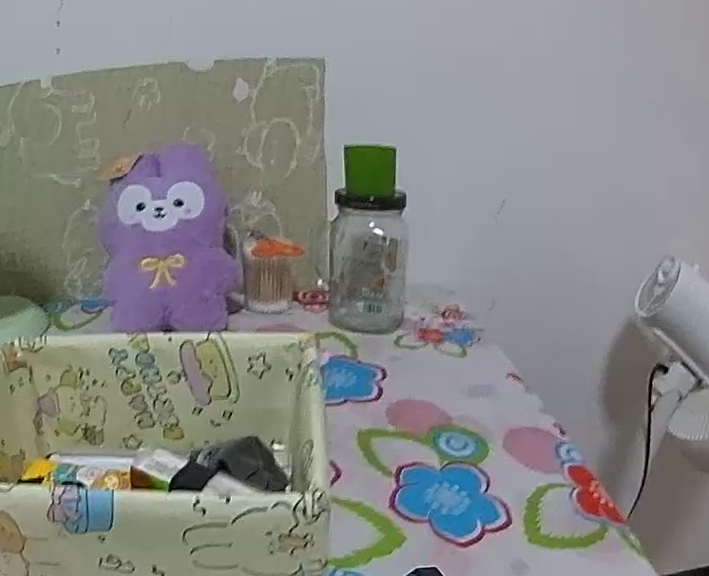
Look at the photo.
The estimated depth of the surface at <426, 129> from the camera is 69.5 cm.
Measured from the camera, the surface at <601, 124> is 72.9 cm away.
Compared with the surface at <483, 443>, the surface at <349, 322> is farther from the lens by 17.7 cm.
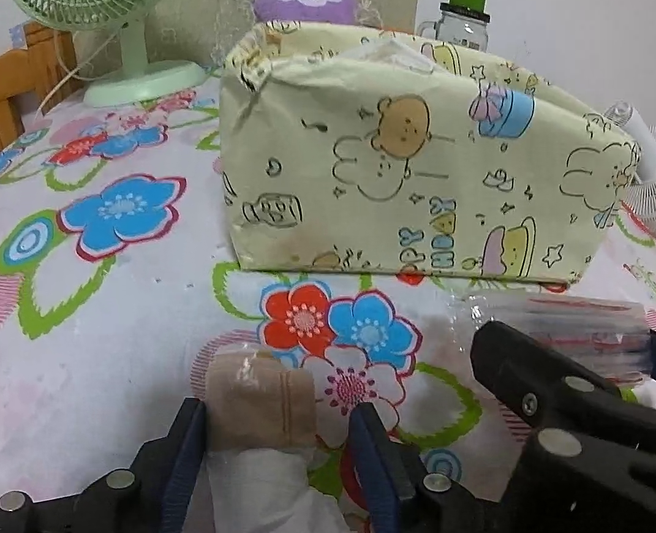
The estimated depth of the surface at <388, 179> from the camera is 14.1 cm.
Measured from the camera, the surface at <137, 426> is 11.1 cm away.
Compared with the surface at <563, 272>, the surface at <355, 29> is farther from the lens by 4.2 cm.
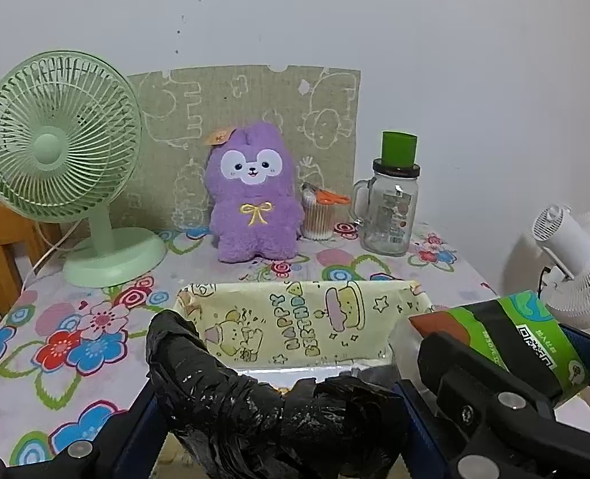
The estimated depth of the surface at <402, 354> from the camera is 11.6 cm.
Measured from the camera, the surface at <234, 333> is 27.7 cm away.
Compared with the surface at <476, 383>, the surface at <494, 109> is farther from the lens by 52.8 cm.
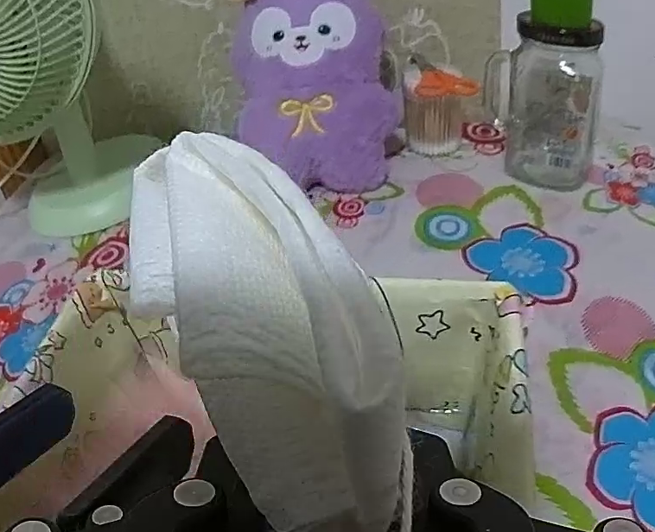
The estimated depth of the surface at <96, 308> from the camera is 23.2 cm.
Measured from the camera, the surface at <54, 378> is 20.6 cm away.
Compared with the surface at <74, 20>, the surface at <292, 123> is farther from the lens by 9.6 cm.
